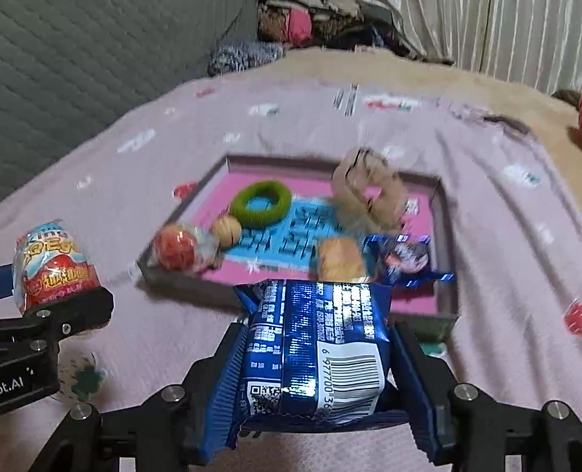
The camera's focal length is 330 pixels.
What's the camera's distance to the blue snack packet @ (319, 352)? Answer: Approx. 99 millimetres
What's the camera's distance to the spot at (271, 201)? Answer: Approx. 412 millimetres
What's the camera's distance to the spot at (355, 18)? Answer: Approx. 1593 millimetres
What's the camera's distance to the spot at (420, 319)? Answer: Approx. 240 millimetres
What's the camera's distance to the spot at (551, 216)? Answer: Approx. 356 millimetres
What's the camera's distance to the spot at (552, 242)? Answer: Approx. 316 millimetres
